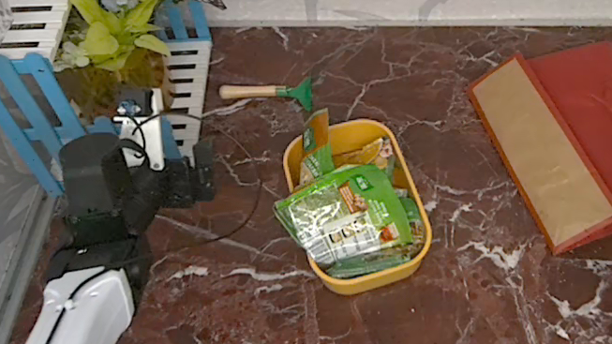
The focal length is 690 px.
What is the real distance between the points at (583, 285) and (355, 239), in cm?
31.5
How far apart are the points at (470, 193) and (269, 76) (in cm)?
39.8
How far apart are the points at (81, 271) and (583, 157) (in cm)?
67.4
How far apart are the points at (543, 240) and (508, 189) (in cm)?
9.3
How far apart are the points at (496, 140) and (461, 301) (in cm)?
26.2
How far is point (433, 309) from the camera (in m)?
0.91
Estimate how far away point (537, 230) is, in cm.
97.8
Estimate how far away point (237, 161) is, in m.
1.05
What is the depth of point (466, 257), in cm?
95.7
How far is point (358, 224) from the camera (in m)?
0.90
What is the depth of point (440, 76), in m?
1.16
